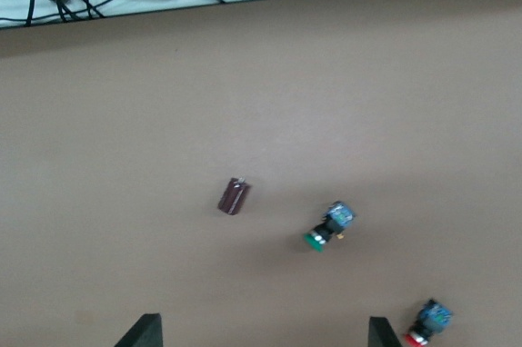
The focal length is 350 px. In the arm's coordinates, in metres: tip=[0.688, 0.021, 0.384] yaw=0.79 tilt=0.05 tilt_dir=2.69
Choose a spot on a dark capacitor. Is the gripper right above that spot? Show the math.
Dark capacitor: at (231, 203)
Going straight down, the gripper lands at: (286, 217)
Gap right in the picture ~ -0.080 m
Gap up in the picture ~ 0.026 m
Picture right, in the arm's axes = (cos(yaw), sin(yaw)) = (cos(0.79), sin(0.79)) = (0.704, 0.710)
Picture up, in the arm's axes = (-sin(yaw), cos(yaw)) = (-0.710, 0.704)
Move = gap right * picture right + gap up * picture up = -0.080 * (0.704, 0.710) + 0.026 * (-0.710, 0.704) = (-0.075, -0.038) m
Goal = tip + move = (0.688, 0.021) + (-0.075, -0.038) = (0.613, -0.017) m
Length of the move = sqrt((-0.075)**2 + (-0.038)**2) = 0.084 m
Lined up (within 0.02 m)? 0.084 >= 0.02, so no
